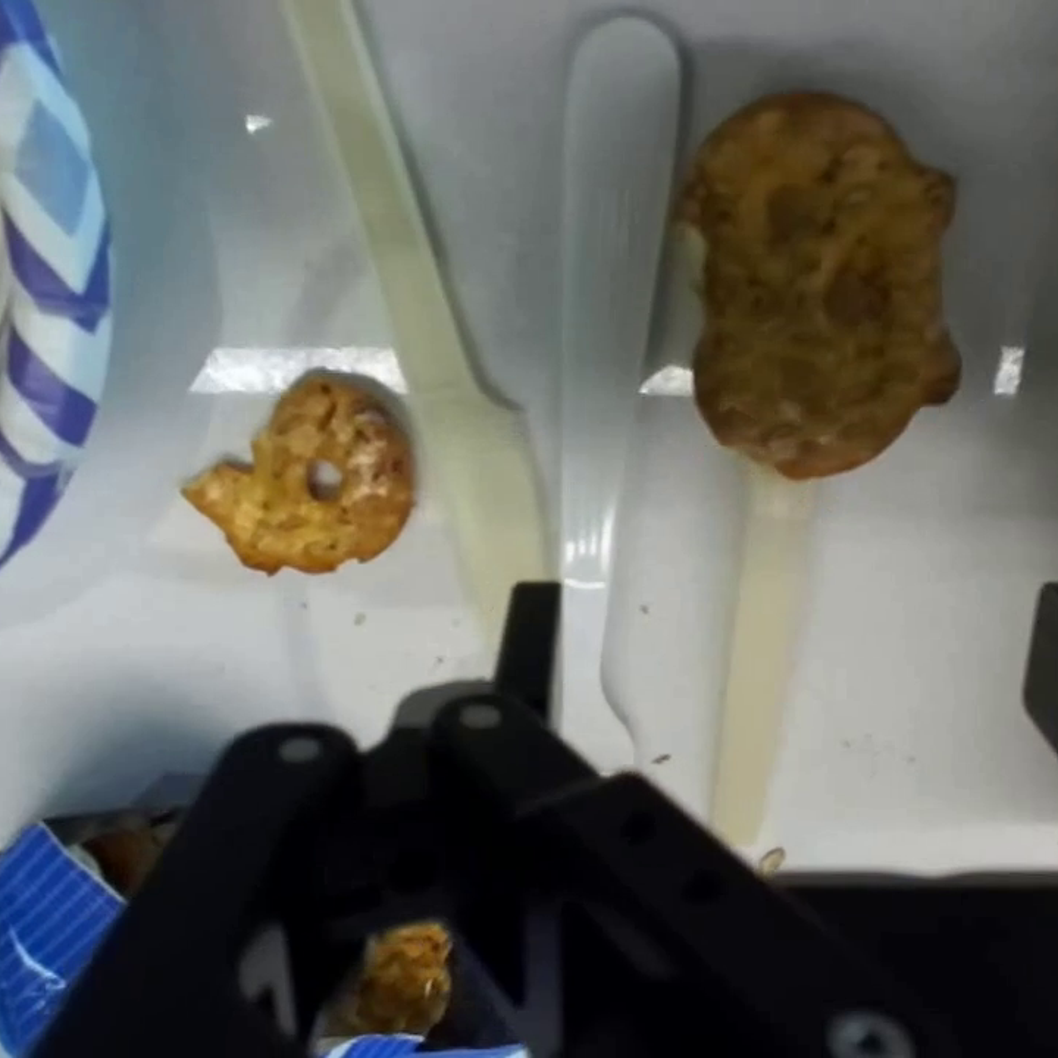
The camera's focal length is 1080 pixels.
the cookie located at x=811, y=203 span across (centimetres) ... 3.6
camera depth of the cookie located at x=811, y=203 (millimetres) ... 158
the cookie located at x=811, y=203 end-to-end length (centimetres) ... 5.8
